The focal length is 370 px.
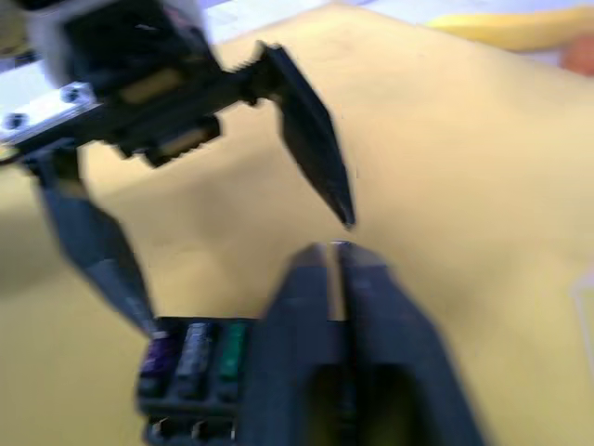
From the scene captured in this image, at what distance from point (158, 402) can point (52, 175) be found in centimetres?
8.5

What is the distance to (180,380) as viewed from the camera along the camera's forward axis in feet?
0.419

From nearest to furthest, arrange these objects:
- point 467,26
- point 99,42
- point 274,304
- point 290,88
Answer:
1. point 274,304
2. point 99,42
3. point 290,88
4. point 467,26

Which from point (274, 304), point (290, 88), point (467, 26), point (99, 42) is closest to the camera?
point (274, 304)

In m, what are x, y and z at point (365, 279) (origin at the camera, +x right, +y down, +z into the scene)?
(0.014, 0.012, 0.076)

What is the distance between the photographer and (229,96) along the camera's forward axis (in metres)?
0.142

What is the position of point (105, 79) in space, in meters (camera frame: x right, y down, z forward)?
(-0.063, -0.046, 0.118)

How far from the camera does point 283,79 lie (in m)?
0.143

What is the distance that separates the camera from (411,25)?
1.343 feet

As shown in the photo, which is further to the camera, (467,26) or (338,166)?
(467,26)

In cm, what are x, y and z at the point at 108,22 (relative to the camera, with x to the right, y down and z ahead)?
(-5.8, -6.0, 11.0)

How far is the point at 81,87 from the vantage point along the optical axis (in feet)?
0.409

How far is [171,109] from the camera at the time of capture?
13.6 cm

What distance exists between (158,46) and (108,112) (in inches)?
1.14

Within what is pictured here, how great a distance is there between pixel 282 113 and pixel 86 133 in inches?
2.84

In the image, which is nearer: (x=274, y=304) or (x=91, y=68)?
(x=274, y=304)

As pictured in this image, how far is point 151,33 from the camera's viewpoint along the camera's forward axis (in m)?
0.116

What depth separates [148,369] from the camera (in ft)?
0.423

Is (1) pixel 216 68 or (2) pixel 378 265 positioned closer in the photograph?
(2) pixel 378 265

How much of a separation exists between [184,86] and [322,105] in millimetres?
52

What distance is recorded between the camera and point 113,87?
120 mm

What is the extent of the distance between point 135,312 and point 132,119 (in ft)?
0.226

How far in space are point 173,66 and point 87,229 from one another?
0.200 feet
